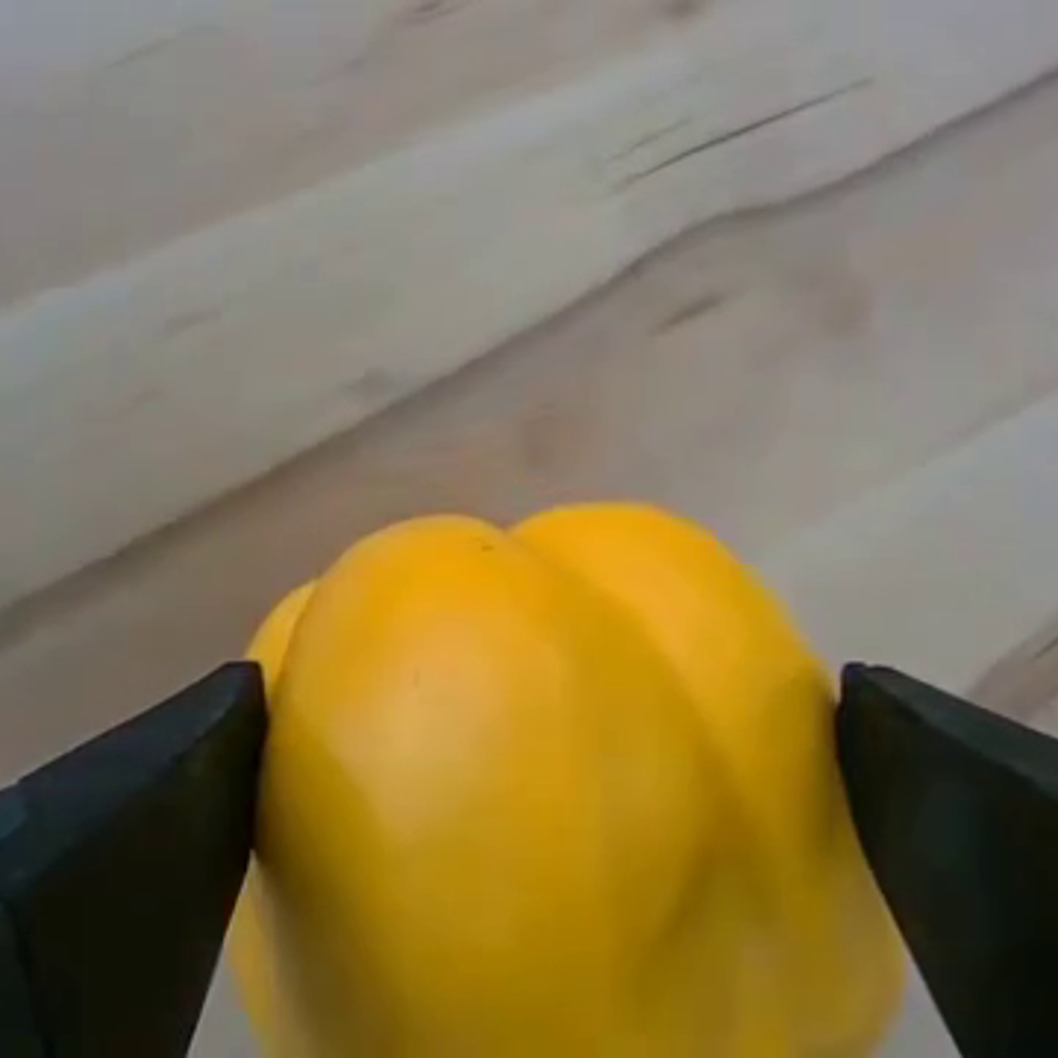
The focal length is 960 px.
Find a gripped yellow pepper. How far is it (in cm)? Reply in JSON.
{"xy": [559, 877], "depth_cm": 8.8}
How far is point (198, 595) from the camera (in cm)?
14.5
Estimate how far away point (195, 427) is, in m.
0.143
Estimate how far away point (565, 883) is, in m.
0.088
